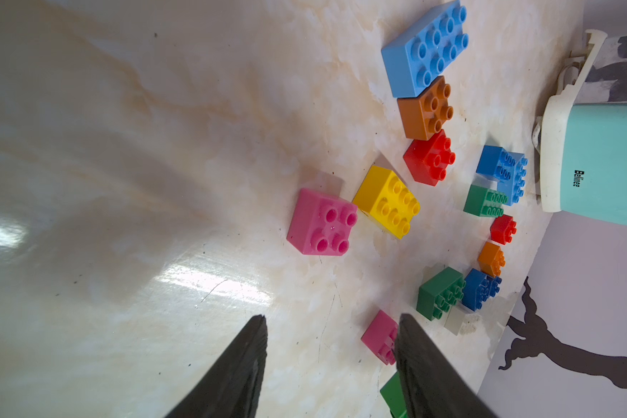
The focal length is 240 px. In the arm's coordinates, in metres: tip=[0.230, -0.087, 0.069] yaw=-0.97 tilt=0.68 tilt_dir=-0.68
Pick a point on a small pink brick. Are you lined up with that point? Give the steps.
Small pink brick: pixel (325, 216)
Spot straight below the gripper: (268, 265)
Error right in the image ≈ 0.023 m
Error up in the image ≈ 0.030 m
Image right, in the arm's axes = (cos(yaw), sin(yaw)) = (cos(-0.97), sin(-0.97)) = (0.565, -0.825)
Image up, in the arm's axes = (-sin(yaw), cos(yaw)) = (0.825, 0.565)
Move = error right * image right + error up * image up = 0.023 * (0.565, -0.825) + 0.030 * (0.825, 0.565) = (0.038, -0.002) m
Goal = tip + move = (0.230, -0.087) + (0.038, -0.002) = (0.268, -0.089) m
Length of the move = sqrt(0.038^2 + (-0.002)^2) = 0.038 m
Lined up (within 0.02 m)? 0.038 >= 0.02, so no
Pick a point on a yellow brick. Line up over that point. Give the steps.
Yellow brick: pixel (389, 205)
Spot straight below the gripper: (268, 265)
Error right in the image ≈ 0.077 m
Error up in the image ≈ 0.024 m
Image right, in the arm's axes = (cos(yaw), sin(yaw)) = (cos(-0.97), sin(-0.97)) = (0.565, -0.825)
Image up, in the arm's axes = (-sin(yaw), cos(yaw)) = (0.825, 0.565)
Move = error right * image right + error up * image up = 0.077 * (0.565, -0.825) + 0.024 * (0.825, 0.565) = (0.063, -0.050) m
Goal = tip + move = (0.230, -0.087) + (0.063, -0.050) = (0.293, -0.137) m
Length of the move = sqrt(0.063^2 + (-0.050)^2) = 0.080 m
Lined up already (within 0.02 m)? 0.080 >= 0.02, so no
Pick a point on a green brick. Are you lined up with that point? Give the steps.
Green brick: pixel (439, 293)
Spot straight below the gripper: (268, 265)
Error right in the image ≈ 0.181 m
Error up in the image ≈ -0.094 m
Image right, in the arm's axes = (cos(yaw), sin(yaw)) = (cos(-0.97), sin(-0.97)) = (0.565, -0.825)
Image up, in the arm's axes = (-sin(yaw), cos(yaw)) = (0.825, 0.565)
Move = error right * image right + error up * image up = 0.181 * (0.565, -0.825) + (-0.094) * (0.825, 0.565) = (0.025, -0.202) m
Goal = tip + move = (0.230, -0.087) + (0.025, -0.202) = (0.255, -0.289) m
Length of the move = sqrt(0.025^2 + (-0.202)^2) = 0.204 m
Lined up (within 0.02 m)? 0.204 >= 0.02, so no
